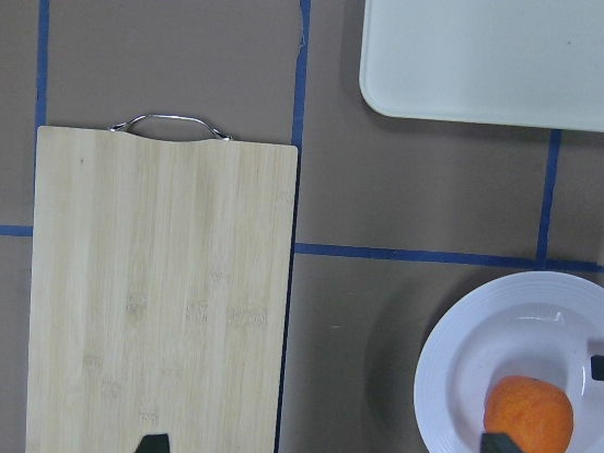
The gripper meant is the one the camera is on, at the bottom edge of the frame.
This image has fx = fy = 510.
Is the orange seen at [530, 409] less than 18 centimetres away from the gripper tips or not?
No

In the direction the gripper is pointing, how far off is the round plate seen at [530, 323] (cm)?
31.7 centimetres

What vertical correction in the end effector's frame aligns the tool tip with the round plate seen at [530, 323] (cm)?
Down: 3.2 centimetres

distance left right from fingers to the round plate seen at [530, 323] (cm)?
Right: 22.4 centimetres

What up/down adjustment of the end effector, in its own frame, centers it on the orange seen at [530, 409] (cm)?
Down: 9.6 centimetres

